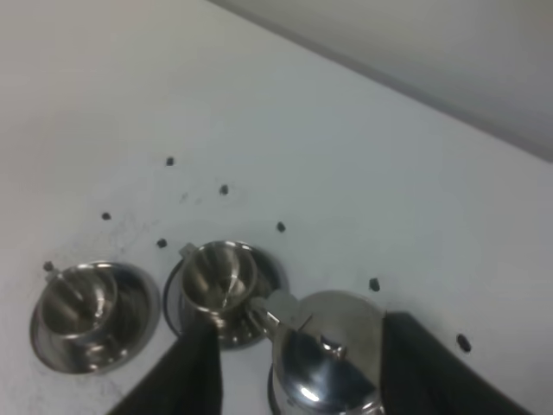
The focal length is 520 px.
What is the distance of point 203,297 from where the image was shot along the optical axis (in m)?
0.398

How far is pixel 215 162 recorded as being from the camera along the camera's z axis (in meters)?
0.504

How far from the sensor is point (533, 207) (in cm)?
44.9

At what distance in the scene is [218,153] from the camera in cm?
51.0

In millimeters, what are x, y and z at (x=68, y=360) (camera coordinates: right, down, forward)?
(-155, 112, 392)

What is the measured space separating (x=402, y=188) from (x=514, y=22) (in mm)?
167

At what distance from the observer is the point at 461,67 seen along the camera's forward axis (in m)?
0.520

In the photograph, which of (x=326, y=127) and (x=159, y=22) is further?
(x=159, y=22)

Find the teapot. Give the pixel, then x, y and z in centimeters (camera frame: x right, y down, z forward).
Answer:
(332, 363), at (2.9, 8.4, 28.8)

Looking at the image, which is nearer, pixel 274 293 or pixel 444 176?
pixel 274 293

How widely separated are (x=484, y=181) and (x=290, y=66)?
0.785ft

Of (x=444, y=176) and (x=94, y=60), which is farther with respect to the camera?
(x=94, y=60)

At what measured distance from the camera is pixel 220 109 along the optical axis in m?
0.545

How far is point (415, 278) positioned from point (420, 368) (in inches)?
13.23

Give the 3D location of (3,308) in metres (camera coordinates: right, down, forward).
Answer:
(-0.223, 0.081, 0.431)

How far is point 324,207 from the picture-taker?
18.29 inches

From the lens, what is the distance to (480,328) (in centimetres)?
39.2

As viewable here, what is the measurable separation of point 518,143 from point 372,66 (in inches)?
6.93
